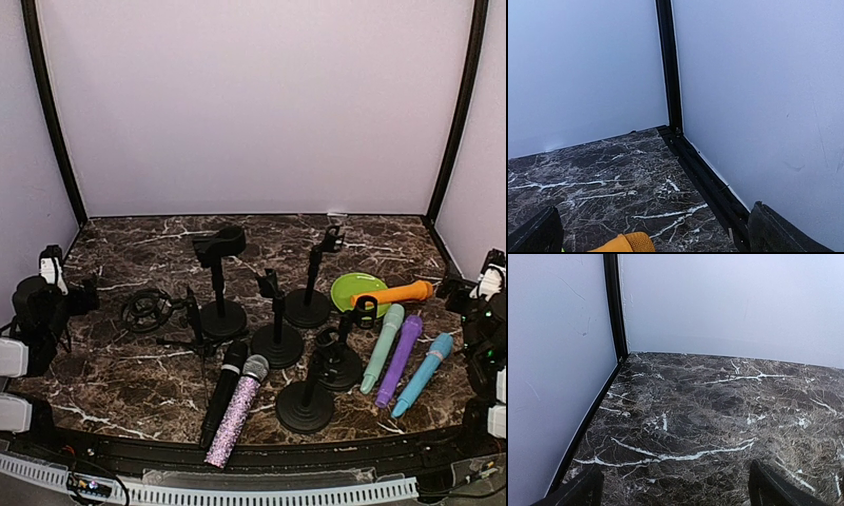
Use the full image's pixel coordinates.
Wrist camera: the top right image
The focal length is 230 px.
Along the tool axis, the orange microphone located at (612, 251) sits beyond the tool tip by 0.064 metres.
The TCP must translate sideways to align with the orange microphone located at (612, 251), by 0.049 metres left.
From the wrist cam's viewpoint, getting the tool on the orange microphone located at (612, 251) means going down.
